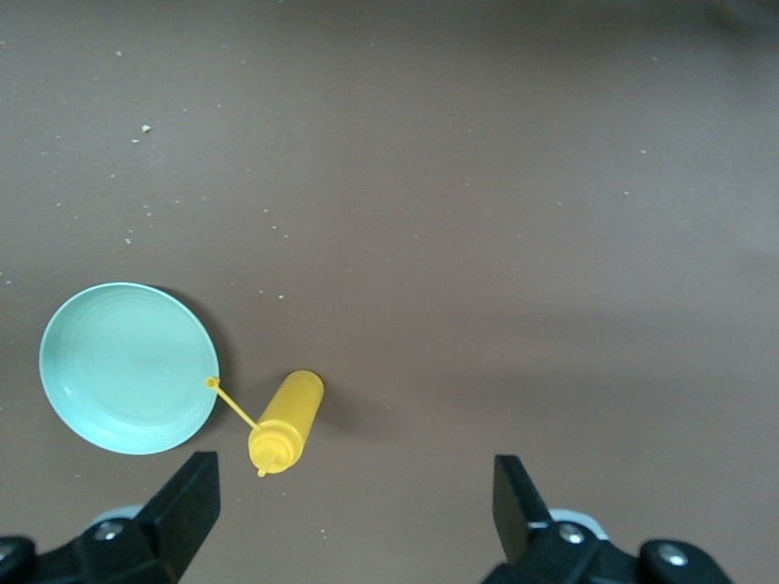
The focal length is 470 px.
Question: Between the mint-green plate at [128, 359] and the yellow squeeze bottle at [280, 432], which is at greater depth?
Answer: The mint-green plate is farther.

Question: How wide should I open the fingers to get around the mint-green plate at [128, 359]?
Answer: 191 millimeters or so.

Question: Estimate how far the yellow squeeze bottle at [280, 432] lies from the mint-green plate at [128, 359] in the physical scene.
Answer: Straight line: 244 millimeters.

